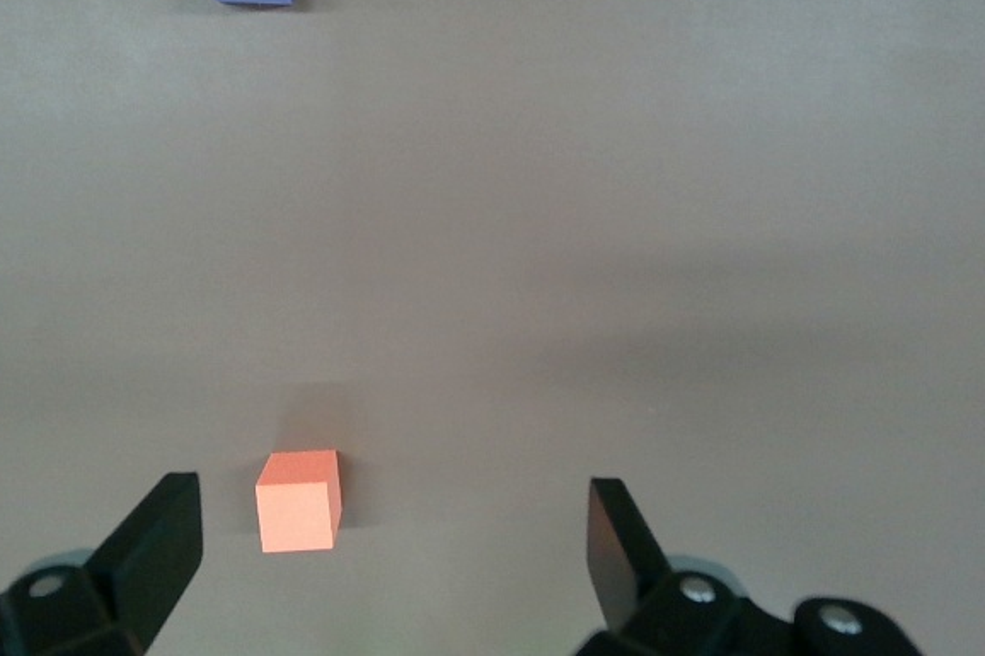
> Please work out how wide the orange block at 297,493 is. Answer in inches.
2.7 in
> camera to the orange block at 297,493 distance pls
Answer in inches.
21.7 in
